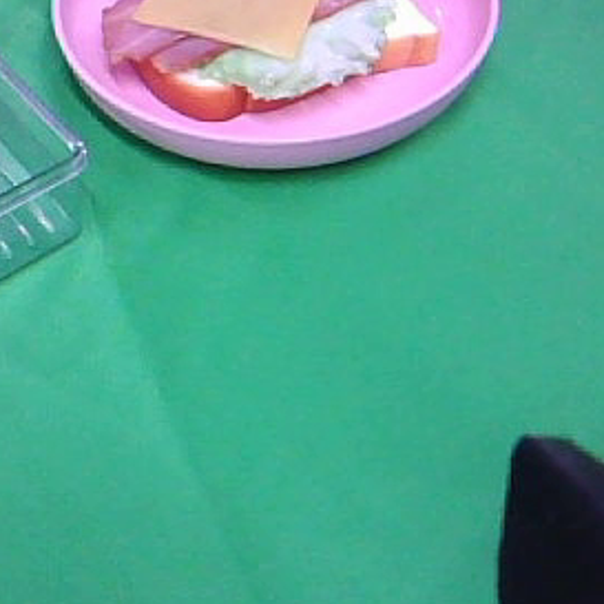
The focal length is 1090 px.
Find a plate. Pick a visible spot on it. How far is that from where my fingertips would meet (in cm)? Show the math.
Where the fingertips would meet: at (183, 519), depth ≈ 12.1 cm
Plate: at (348, 120), depth ≈ 49.9 cm
Forward = object depth - fingertip depth = 49.9 - 12.1 = 37.8 cm
Right of the fingertips ≈ 7.5 cm
Down from the fingertips ≈ -8.3 cm
Straight-line distance = √(forward² + right² + down²) = √(37.8² + 7.5² + (-8.3)²) = 39.4 cm
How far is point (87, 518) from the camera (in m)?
0.384
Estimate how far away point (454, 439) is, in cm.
40.0
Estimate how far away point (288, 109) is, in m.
0.506
